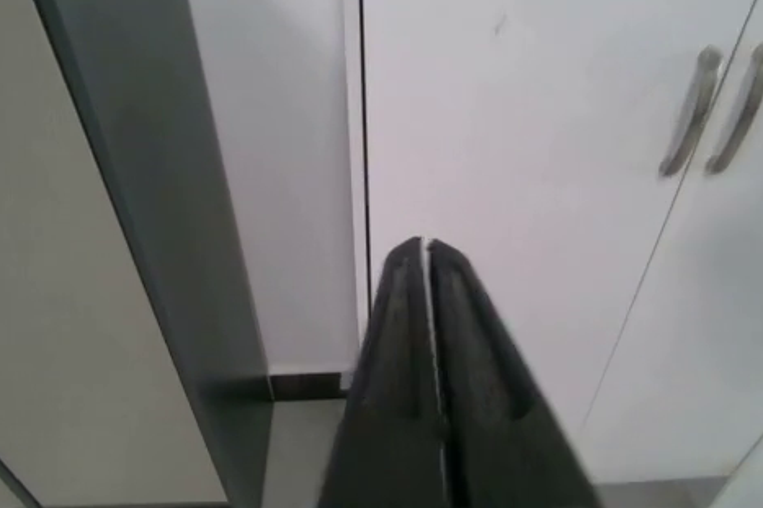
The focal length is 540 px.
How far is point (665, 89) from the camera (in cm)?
32.5
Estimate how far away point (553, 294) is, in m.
0.434
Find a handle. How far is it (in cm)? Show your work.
Pixel: (704, 79)
Opposite edges: (672, 174), (716, 47)
Size in the image = sqrt((716 - 672)^2 + (174 - 47)^2) = 134 px
Physical size: about 8.0 cm
Distance from the camera = focal length * physical size / size in the image = 540 * 8.0 / 134 = 32.2 cm
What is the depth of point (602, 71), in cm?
31.4
